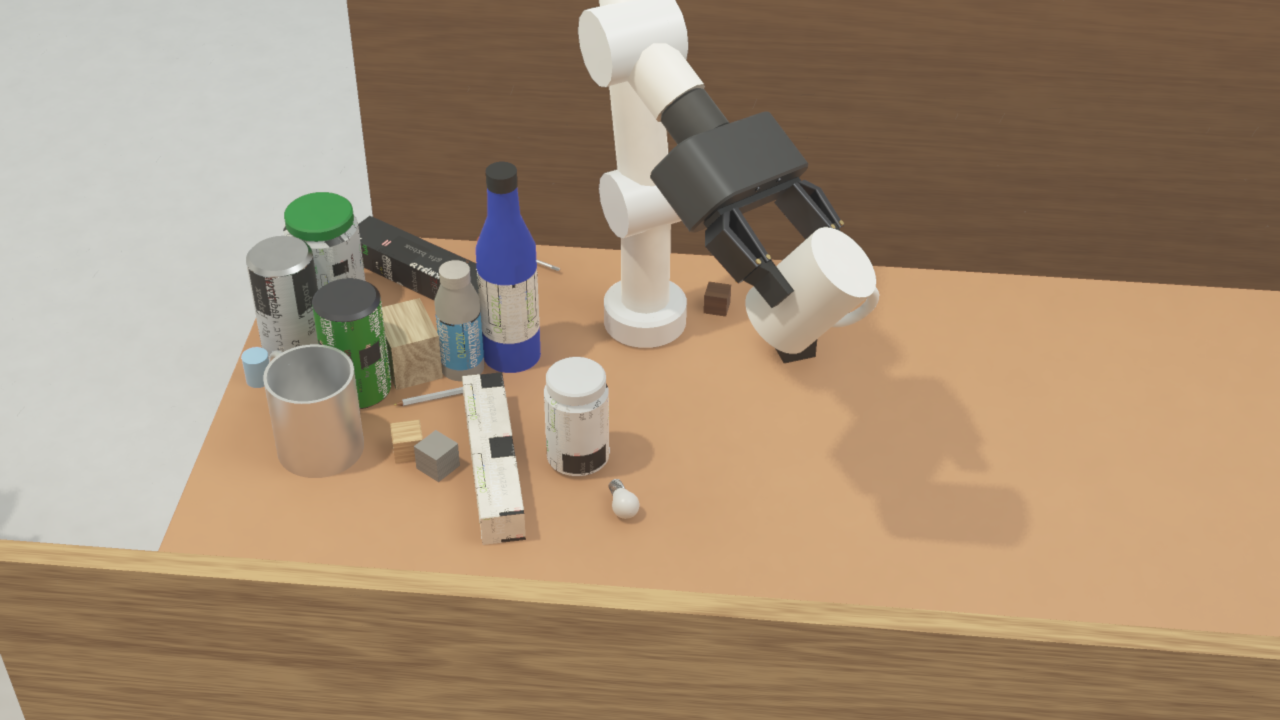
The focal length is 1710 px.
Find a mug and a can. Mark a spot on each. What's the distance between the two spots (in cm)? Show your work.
Mug: at (817, 293), depth ~ 137.5 cm
Can: at (356, 333), depth ~ 164.5 cm
Gap in the image plane ~ 41.7 cm
Depth gap = 164.5 - 137.5 = 27.0 cm
Total distance = sqrt(gap in the image plane**2 + depth gap**2) = sqrt(41.7**2 + 27.0**2) = 49.7 cm
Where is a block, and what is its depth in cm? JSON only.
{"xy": [437, 456], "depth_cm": 161.9}
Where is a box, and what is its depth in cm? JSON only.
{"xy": [493, 459], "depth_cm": 160.7}
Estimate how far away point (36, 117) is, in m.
3.719
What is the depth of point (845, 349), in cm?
178.6
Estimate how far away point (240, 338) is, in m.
3.161
